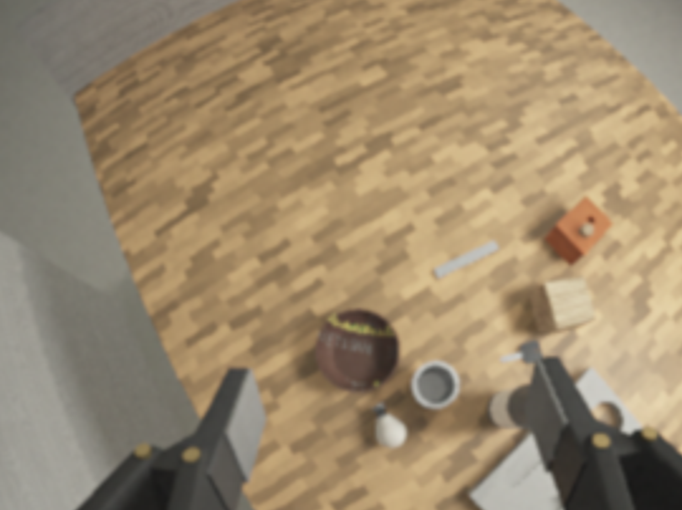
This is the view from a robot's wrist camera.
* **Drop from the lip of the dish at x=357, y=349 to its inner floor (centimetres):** 2.6
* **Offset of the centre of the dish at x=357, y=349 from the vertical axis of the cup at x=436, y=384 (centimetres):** 8.5
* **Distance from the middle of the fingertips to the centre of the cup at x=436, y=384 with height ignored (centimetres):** 5.9
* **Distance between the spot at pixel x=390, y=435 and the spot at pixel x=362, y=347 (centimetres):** 10.2
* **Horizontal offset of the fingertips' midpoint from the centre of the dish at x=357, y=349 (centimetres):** 6.6
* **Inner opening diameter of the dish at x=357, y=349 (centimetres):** 8.4
